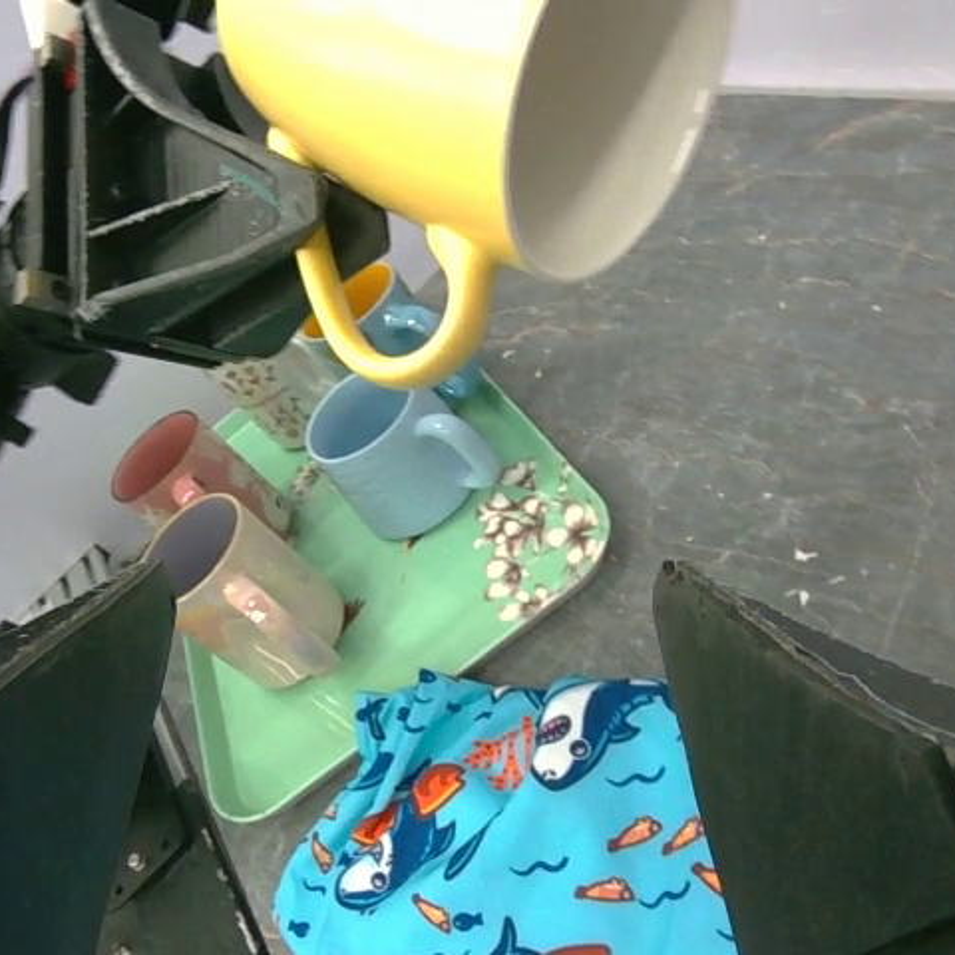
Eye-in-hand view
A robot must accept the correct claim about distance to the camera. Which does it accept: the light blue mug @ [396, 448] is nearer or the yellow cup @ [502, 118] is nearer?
the yellow cup is nearer
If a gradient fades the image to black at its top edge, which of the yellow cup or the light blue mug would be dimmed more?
the yellow cup
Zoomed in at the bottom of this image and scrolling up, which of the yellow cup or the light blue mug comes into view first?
the light blue mug
